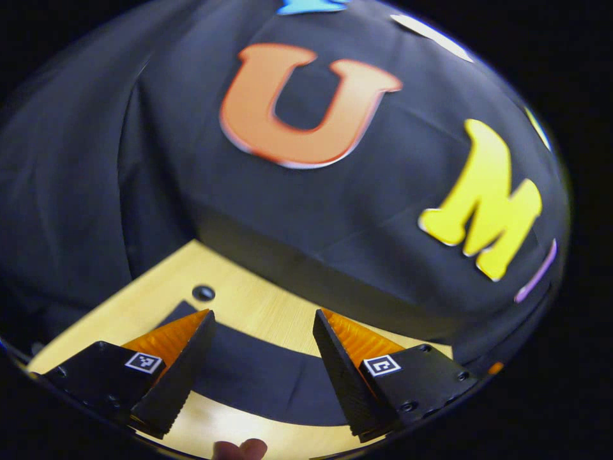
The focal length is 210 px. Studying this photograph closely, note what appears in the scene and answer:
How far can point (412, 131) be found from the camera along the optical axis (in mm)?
213

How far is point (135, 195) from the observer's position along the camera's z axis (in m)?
0.321

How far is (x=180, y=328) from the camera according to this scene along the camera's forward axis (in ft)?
0.311

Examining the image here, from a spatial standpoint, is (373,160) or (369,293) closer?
(373,160)

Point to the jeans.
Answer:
(260,380)

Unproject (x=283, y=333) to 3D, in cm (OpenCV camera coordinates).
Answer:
(-3.1, 18.9, 29.0)

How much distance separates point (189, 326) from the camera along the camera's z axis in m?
0.100

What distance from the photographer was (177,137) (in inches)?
10.52

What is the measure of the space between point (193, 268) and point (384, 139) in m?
0.387

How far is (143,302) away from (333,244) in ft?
1.038

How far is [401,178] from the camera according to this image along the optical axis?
0.248m

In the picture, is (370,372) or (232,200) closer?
(370,372)

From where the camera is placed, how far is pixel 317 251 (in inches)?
12.35

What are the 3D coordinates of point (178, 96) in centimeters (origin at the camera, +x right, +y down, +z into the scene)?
(-20.7, -27.4, 23.0)

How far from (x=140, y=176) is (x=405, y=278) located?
1.806ft

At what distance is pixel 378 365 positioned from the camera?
0.217 feet
